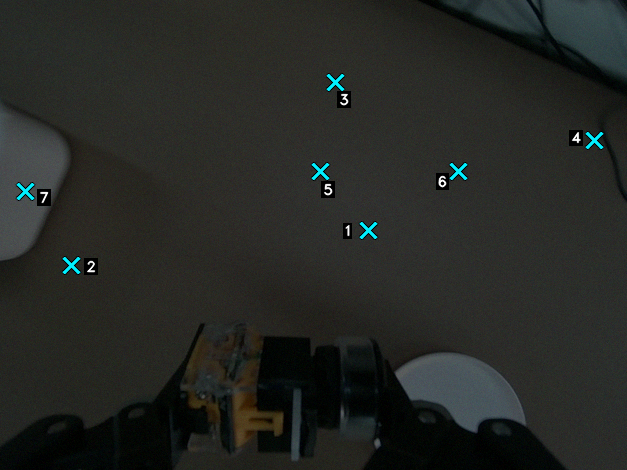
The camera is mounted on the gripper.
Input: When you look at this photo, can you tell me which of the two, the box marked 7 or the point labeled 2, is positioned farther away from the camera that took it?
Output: point labeled 2
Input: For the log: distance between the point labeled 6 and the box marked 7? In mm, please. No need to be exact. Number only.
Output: 535
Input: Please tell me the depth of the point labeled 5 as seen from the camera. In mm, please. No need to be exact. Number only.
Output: 506
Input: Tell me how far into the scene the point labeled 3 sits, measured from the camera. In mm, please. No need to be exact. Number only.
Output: 508
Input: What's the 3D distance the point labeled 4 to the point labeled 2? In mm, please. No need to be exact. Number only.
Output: 723
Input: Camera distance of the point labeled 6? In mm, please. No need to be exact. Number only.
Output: 491
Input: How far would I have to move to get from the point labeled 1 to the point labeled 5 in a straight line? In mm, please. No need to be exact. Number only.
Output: 101
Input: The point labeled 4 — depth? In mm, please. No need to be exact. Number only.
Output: 478
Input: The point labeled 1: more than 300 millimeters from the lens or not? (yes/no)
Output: Yes
